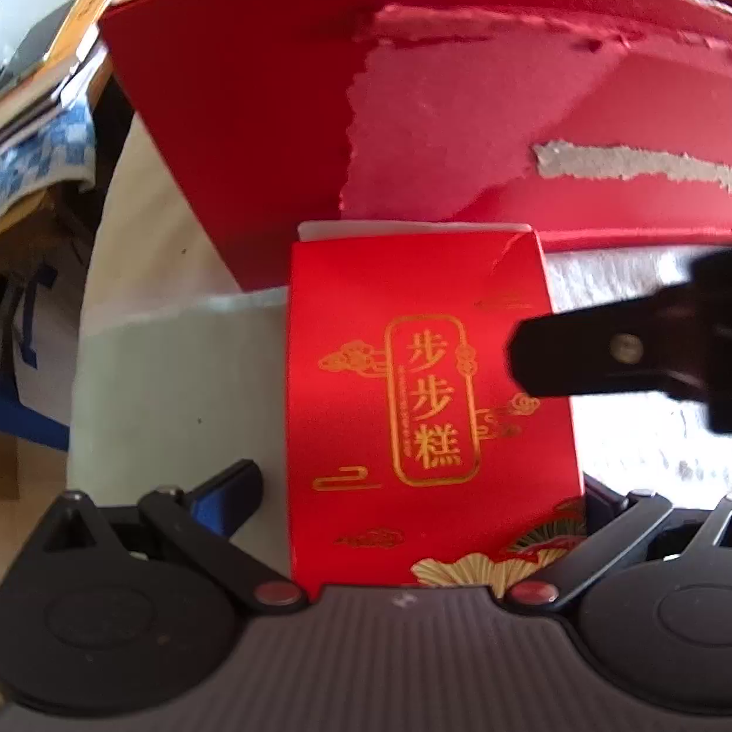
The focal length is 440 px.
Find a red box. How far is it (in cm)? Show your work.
Location: (418, 455)
Edge pixels: (287, 417), (569, 409)
Apparent size = √((569 - 287)² + (417 - 409)²) = 282 px
Real size ≈ 7.5 cm
Distance = focal length · real size / apparent size = 440 · 7.5 / 282 = 11.7 cm
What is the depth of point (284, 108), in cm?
8.5
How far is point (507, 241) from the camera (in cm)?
12.6
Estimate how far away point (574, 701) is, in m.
0.038
